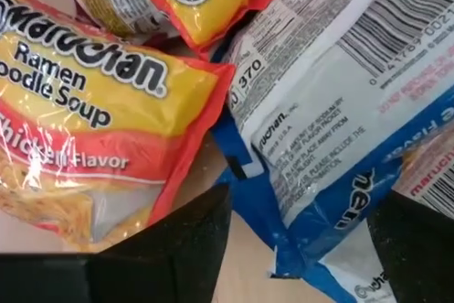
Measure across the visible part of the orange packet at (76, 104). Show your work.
Real size ~ 9.9 cm
Opposite edges: (33, 223), (102, 33)
Apparent size = sqrt((102 - 33)**2 + (223 - 33)**2) = 202 px
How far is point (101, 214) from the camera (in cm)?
13.1
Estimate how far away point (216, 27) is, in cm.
13.8
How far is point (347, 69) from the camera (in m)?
0.09
